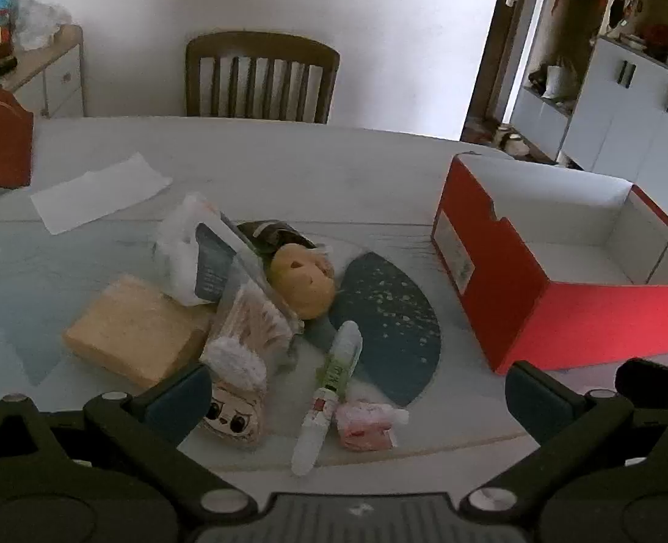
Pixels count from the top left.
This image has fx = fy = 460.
The distance between the lens and the pink packet near x=367, y=424 is 11.7 inches.
The depth of the white tube near x=331, y=388 is 12.7 inches.
The z-distance from the camera to the white paper sheet near x=99, y=198 is 19.5 inches.
Along the camera's viewing axis, the yellow sponge near x=138, y=330 is 12.4 inches out.
